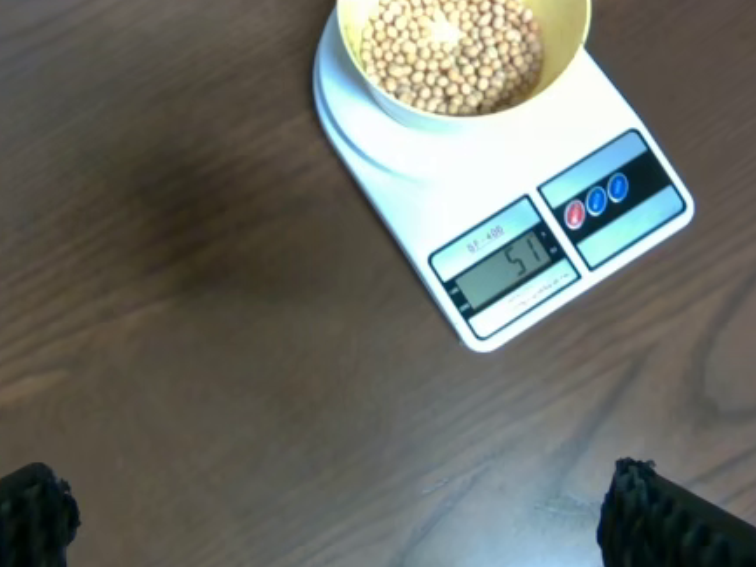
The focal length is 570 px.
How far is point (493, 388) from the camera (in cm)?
31.7
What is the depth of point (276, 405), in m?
0.321
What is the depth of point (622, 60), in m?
0.348
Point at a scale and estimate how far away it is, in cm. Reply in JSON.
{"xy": [561, 229], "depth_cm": 31.2}
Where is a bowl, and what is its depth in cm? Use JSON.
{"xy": [465, 54], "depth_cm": 30.0}
